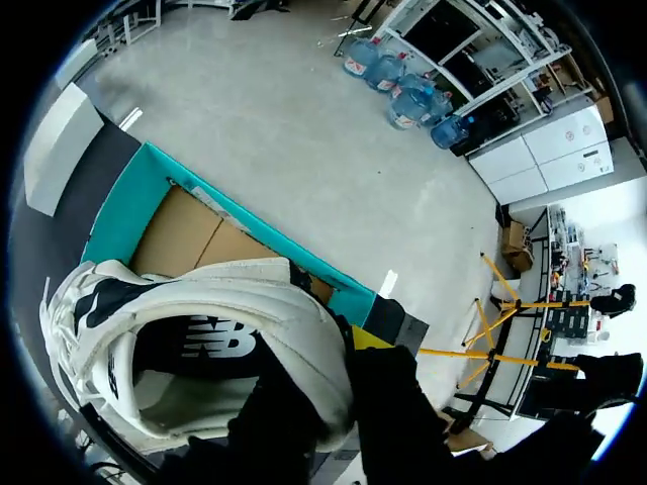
Pixel (435, 397) vs pixel (190, 200): how much deeper into the scene is the first?
1. 3.7 feet
2. 2.3 feet
3. 6.0 feet
Answer: 1
depth from camera for pixel (376, 224)
1. 4.5 feet
2. 2.9 feet
3. 1.8 feet
Answer: 1
How far away from the viewer does pixel (385, 258) sit?
1. 4.5 feet
2. 2.3 feet
Answer: 1
Estimate, in the real 3D scene, the distance from pixel (190, 200) to pixel (435, 397).
1. 7.2 feet
2. 4.0 feet
3. 2.3 feet
Answer: 1
How much distance separates the camera from pixel (352, 276)?
1. 4.2 feet
2. 2.6 feet
3. 6.7 feet
Answer: 1
Depth to pixel (304, 235), please.
1. 1.8 feet
2. 3.9 feet
3. 0.8 feet
Answer: 2
distance camera pixel (339, 210)
1. 4.2 feet
2. 2.5 feet
3. 12.5 feet
4. 7.3 feet
Answer: 1
